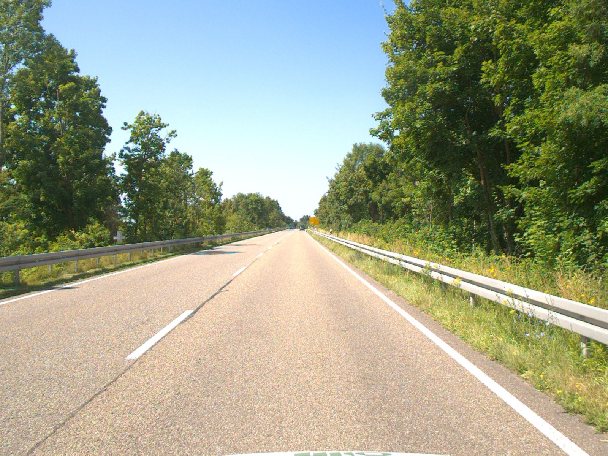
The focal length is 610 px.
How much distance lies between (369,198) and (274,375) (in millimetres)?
58486

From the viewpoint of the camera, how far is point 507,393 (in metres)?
5.68

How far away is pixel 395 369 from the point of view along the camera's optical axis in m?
6.58

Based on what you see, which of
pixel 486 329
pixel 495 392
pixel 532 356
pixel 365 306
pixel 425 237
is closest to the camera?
pixel 495 392

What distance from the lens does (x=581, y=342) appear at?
5911 mm

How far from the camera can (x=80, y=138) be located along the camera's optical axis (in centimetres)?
3762

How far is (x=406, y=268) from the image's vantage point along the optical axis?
54.0ft

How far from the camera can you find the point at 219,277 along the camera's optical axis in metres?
18.0

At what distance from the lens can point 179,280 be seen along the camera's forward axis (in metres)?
17.0

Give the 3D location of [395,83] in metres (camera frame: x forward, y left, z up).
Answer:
(24.04, -3.61, 5.41)

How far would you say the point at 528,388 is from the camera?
580 centimetres

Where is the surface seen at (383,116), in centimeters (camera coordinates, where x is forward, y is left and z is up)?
(2878, -376, 502)

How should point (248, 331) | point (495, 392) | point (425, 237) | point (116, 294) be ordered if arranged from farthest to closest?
point (425, 237)
point (116, 294)
point (248, 331)
point (495, 392)

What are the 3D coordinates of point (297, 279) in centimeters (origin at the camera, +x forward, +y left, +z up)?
(1765, 18, -140)

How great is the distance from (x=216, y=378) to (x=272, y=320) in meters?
3.82

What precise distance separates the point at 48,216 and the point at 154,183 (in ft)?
53.0

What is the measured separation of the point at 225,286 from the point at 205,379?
367 inches

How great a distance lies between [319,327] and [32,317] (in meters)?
4.94

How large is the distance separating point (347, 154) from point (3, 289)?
187ft

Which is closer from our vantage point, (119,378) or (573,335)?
(119,378)

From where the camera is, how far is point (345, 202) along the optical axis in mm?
72531

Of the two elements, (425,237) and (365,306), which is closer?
(365,306)

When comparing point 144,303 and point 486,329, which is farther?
point 144,303
